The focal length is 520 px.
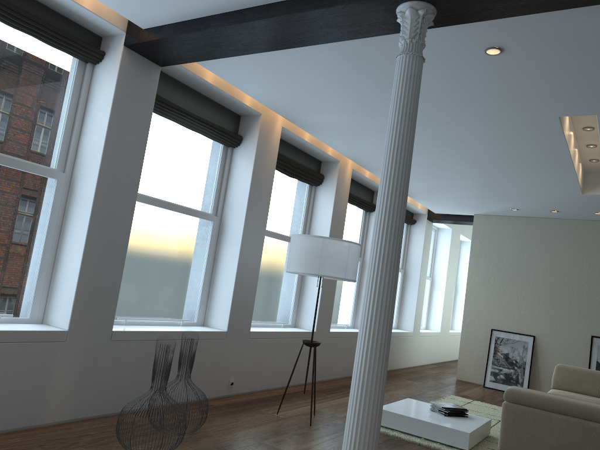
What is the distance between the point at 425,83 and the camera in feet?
13.8

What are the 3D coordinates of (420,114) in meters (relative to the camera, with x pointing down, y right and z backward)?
(-1.04, 1.13, -4.91)

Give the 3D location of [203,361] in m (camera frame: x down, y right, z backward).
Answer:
(1.33, -0.94, -5.08)

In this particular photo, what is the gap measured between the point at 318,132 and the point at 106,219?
109 inches

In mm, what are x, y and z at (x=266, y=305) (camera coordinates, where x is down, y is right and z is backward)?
(1002, -421, -6488)

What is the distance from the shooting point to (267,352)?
19.7 feet

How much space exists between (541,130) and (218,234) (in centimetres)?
338

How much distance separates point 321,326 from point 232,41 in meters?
4.31

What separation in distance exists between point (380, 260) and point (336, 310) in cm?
542

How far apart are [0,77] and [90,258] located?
4.67ft

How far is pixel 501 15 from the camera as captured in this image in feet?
9.54

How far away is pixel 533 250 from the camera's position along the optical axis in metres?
8.95

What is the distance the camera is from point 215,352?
5221 mm

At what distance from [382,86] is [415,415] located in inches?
122

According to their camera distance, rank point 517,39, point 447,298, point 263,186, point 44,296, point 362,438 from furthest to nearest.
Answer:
point 447,298
point 263,186
point 44,296
point 517,39
point 362,438

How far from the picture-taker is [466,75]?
3.94 meters

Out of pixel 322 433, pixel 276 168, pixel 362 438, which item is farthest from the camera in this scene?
pixel 276 168

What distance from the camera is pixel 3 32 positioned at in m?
3.67

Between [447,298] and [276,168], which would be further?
[447,298]

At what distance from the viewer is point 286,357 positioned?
20.8 feet

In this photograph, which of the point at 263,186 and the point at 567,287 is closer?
the point at 263,186

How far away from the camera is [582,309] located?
27.6ft

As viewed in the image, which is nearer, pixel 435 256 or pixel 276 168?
pixel 276 168
